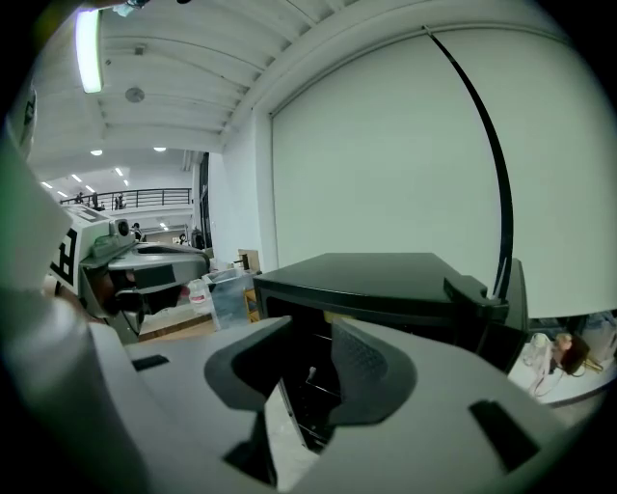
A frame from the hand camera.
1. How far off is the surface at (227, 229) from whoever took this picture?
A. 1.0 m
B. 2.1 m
B. 2.1 m
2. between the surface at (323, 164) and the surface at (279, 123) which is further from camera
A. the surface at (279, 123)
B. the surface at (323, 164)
A. the surface at (279, 123)
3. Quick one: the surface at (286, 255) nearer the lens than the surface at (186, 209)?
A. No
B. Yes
B. Yes
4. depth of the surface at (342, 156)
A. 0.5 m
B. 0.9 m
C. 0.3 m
B. 0.9 m
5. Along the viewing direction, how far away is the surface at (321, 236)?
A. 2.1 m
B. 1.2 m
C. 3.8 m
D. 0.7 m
B. 1.2 m
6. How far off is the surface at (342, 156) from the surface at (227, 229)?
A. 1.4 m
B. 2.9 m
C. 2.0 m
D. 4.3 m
C. 2.0 m
